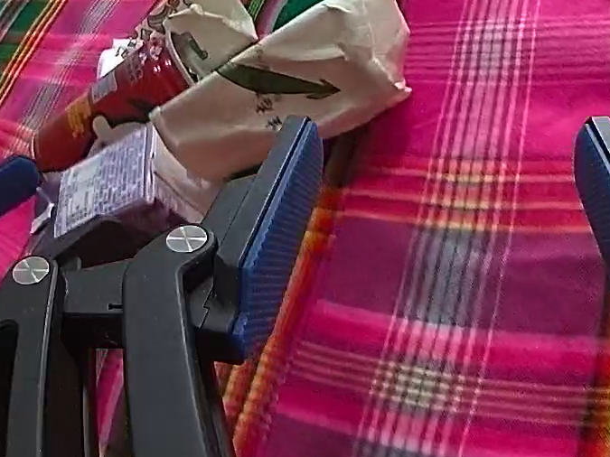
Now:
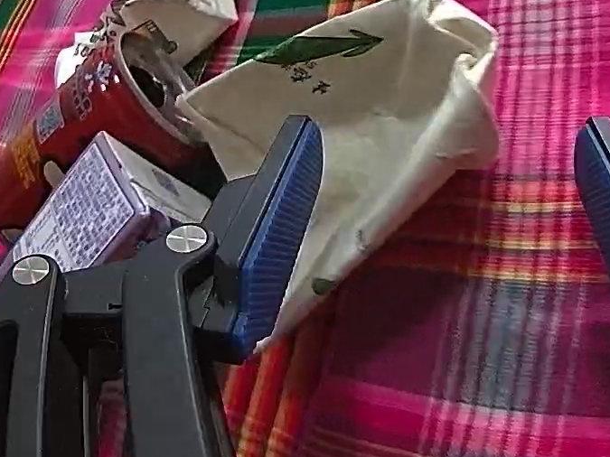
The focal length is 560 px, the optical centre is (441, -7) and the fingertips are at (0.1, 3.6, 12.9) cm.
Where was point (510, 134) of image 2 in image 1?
[463, 128]
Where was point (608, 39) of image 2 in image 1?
[540, 66]
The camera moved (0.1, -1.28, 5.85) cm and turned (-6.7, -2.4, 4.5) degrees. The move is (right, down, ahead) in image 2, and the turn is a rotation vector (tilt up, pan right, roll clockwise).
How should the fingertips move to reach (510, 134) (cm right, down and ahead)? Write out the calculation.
In image 1: (463, 128)
Lens distortion: small
With the camera's turn undone = (463, 128) rotated by (6.7, 2.4, -4.5) degrees = (494, 58)
Parallax in y = 58 - 134 = -76 px
Pixels from centre = 58 - (-7) = 65 px
Depth = (focal length * move down - pixels from centre * move ahead) / parallax = (560 * (-1.28) - 65 * 5.85) / (-76) = (-716.8 - 380.25) / (-76) = -1097.05 / (-76) = 14.4 cm
Right of the camera = (x - centre x) * depth / focal length = (510 - 441) * 14.4 / 560 = 1.8 cm
Down from the camera = (y - centre y) * depth / focal length = (134 - (-7)) * 14.4 / 560 = 3.6 cm
From the fingertips = (right, down, depth) - fingertips = (1.8, 3.6, 14.4) - (0.1, 3.6, 12.9) = (1.7, 0.0, 1.5) cm
Is that point where the fingertips would close? maybe
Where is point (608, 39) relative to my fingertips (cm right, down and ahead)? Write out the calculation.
In image 1: (540, 66)
Lens distortion: small
With the camera's turn undone = (540, 66) rotated by (6.7, 2.4, -4.5) degrees = (566, -8)
Parallax in y = -8 - 39 = -47 px
Pixels from centre = -8 - (-7) = -1 px
Depth = (focal length * move down - pixels from centre * move ahead) / parallax = (560 * (-1.28) - (-1) * 5.85) / (-47) = (-716.8 - (-5.85)) / (-47) = -710.95 / (-47) = 15.1 cm
Right of the camera ~ 4.7 cm
Down from the camera ~ 1.3 cm
From the fingertips = (right, down, depth) - fingertips = (4.7, 1.3, 15.1) - (0.1, 3.6, 12.9) = (4.6, -2.3, 2.2) cm
Is that point where the fingertips would close? no
